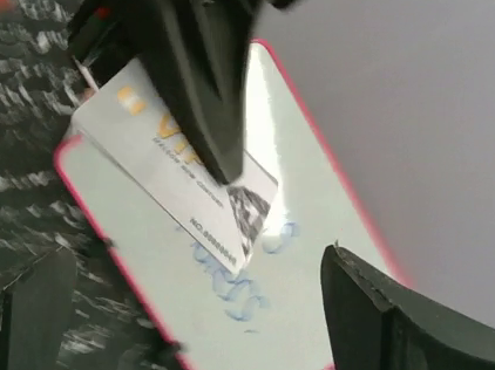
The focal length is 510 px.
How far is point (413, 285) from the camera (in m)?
0.67
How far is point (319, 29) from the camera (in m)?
0.74
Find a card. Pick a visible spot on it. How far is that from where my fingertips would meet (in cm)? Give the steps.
Where the fingertips would meet: pixel (194, 256), depth ≈ 14.9 cm
Card: pixel (126, 121), depth ≈ 18.6 cm
Forward = object depth - fingertip depth = 18.6 - 14.9 = 3.7 cm
Right of the fingertips ≈ -2.7 cm
Down from the fingertips ≈ -4.5 cm
Distance = √(forward² + right² + down²) = √(3.7² + (-2.7)² + (-4.5)²) = 6.4 cm
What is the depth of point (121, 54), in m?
0.21
